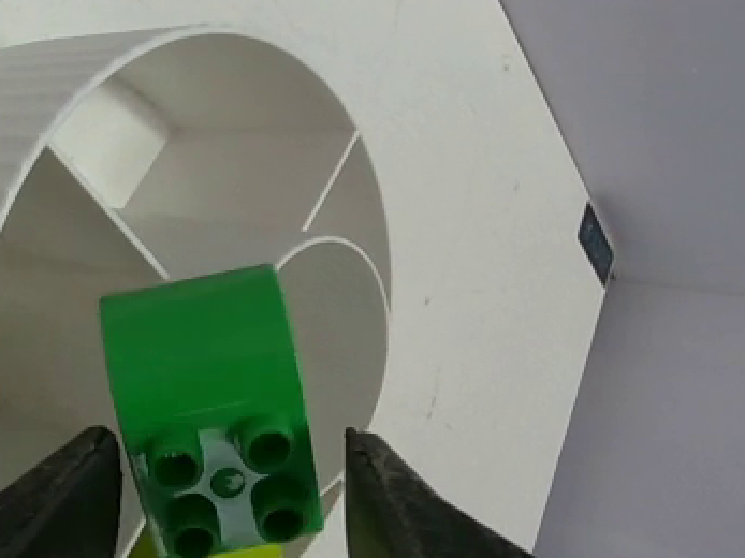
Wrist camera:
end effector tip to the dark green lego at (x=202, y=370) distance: 2.2 cm
